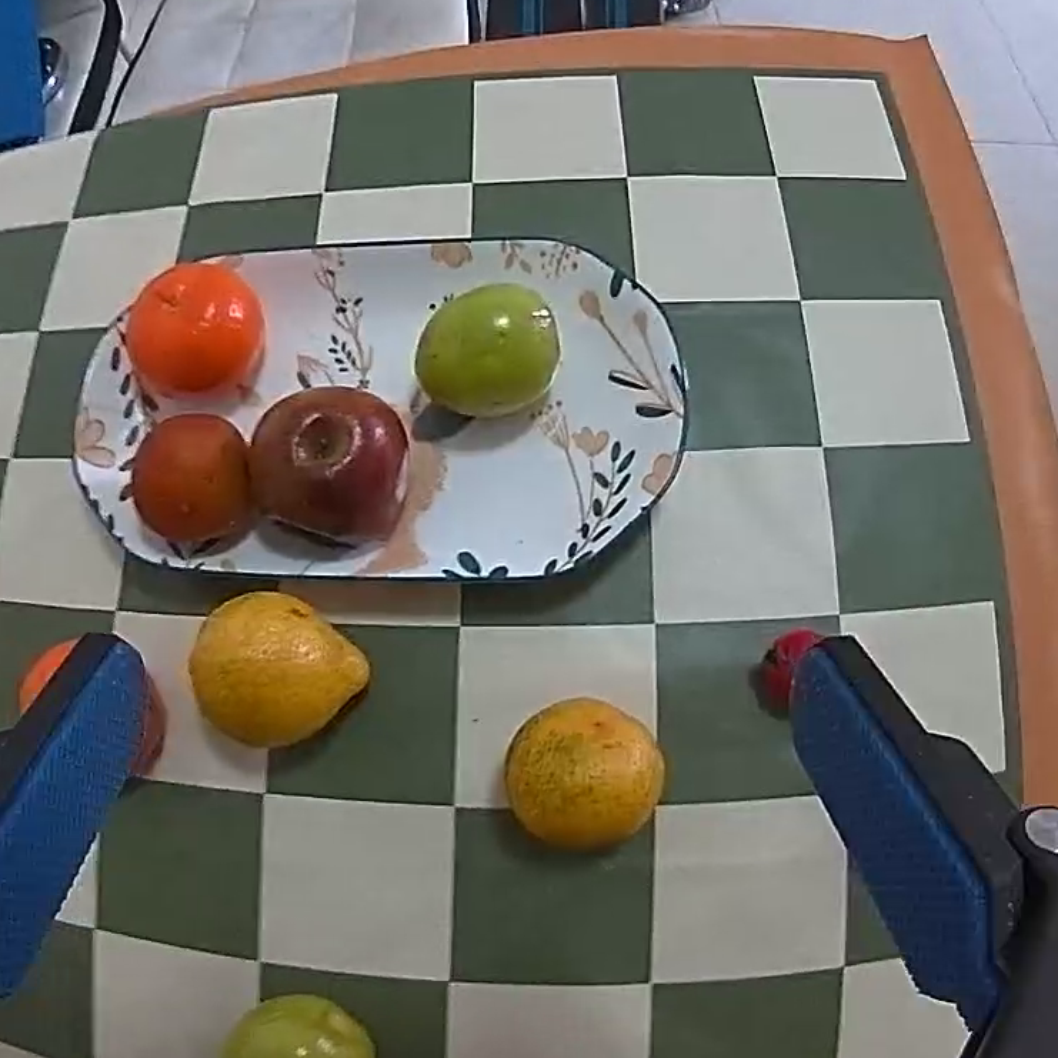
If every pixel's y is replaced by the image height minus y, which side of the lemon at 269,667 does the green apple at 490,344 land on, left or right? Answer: Right.
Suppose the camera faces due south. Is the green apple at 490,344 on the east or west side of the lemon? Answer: West.
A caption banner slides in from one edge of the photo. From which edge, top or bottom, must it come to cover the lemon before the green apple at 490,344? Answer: Bottom.
